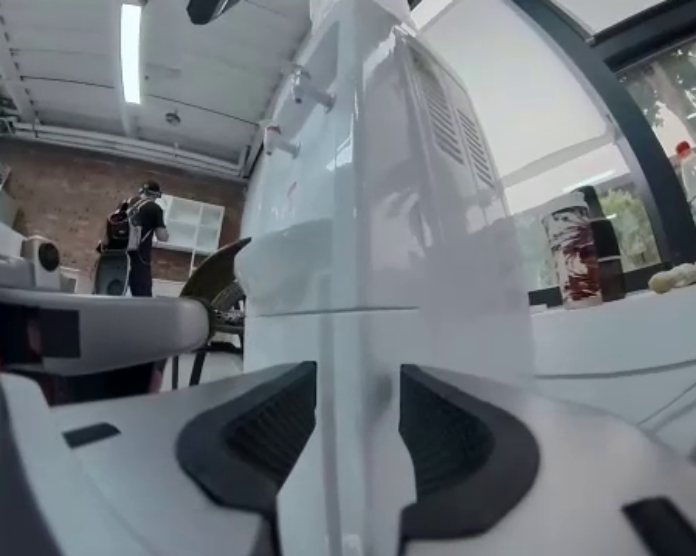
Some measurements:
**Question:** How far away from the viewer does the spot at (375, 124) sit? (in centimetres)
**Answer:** 12.8 centimetres

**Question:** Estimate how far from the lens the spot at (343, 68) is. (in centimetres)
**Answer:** 13.5 centimetres

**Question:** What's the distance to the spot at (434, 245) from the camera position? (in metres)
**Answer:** 0.141 metres

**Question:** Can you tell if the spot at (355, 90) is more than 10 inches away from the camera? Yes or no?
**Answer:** no

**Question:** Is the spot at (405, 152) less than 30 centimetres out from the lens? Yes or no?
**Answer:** yes

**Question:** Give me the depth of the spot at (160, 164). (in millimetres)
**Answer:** 2604 millimetres

